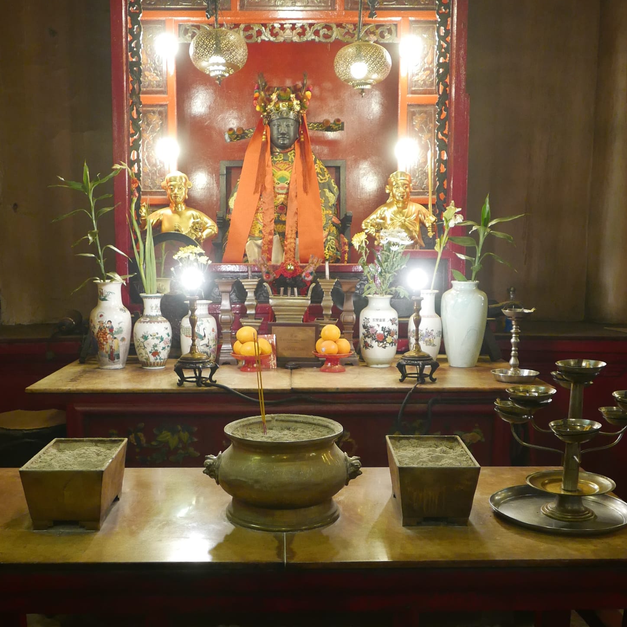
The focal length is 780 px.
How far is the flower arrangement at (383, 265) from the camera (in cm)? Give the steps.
Edges: (387, 240), (387, 295)
Real size ≈ 28.1 cm
Apparent size = 295 − 240 = 55 px
Distance = focal length × real size ÷ apparent size = 780 × 28.1 ÷ 55 = 398.5 cm
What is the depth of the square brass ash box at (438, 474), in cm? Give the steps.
Edges: (389, 469), (480, 469)
Real size ≈ 22.2 cm
Apparent size = 480 − 389 = 91 px
Distance = focal length × real size ÷ apparent size = 780 × 22.2 ÷ 91 = 190.3 cm
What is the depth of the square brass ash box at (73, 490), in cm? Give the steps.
Edges: (19, 474), (124, 474)
Real size ≈ 25.2 cm
Apparent size = 124 − 19 = 105 px
Distance = focal length × real size ÷ apparent size = 780 × 25.2 ÷ 105 = 187.2 cm
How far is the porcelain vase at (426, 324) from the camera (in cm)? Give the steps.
Edges: (426, 289), (426, 353)
Real size ≈ 32.2 cm
Apparent size = 353 − 289 = 64 px
Distance = focal length × real size ÷ apparent size = 780 × 32.2 ÷ 64 = 392.4 cm
